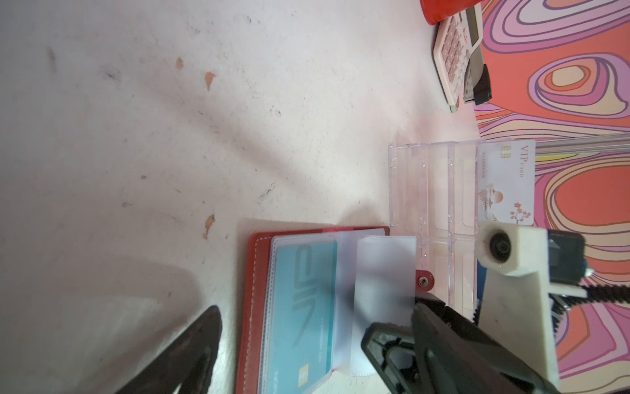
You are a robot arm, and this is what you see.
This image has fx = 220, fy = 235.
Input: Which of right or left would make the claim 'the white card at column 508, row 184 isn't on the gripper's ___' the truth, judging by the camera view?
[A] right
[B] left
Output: [B] left
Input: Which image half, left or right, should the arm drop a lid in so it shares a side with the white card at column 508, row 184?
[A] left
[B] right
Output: [B] right
